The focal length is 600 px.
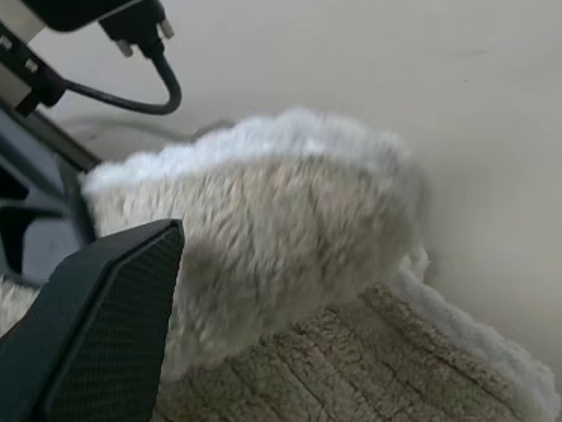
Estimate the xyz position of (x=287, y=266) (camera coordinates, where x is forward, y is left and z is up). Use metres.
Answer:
(0.111, -0.001, -0.010)

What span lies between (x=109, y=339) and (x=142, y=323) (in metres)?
0.012

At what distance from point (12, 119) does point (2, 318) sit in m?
0.041

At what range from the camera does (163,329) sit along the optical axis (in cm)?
9.4

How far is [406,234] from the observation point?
115 mm

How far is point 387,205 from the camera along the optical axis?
11.0 centimetres

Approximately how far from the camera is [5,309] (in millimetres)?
114

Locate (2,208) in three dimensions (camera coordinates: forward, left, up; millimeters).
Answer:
(116, 53, 1)

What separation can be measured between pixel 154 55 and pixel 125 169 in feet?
0.317

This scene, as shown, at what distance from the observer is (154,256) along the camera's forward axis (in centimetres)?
9.0

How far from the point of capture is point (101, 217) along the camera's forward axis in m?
0.116

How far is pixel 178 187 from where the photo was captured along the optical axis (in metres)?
0.117

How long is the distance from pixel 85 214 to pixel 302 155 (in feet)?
0.140

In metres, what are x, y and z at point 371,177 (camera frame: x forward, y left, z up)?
(0.110, -0.017, 0.006)

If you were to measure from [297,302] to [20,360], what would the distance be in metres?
0.061

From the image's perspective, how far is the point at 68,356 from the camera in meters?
0.063

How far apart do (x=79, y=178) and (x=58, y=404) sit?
72mm

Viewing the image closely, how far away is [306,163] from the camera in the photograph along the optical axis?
111mm
